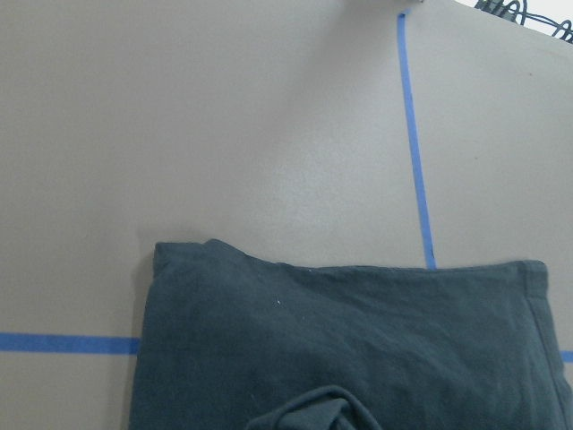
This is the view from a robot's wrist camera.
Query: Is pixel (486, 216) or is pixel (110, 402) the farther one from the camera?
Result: pixel (486, 216)
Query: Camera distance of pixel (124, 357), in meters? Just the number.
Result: 0.237
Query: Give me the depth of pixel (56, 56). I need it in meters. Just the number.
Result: 0.286
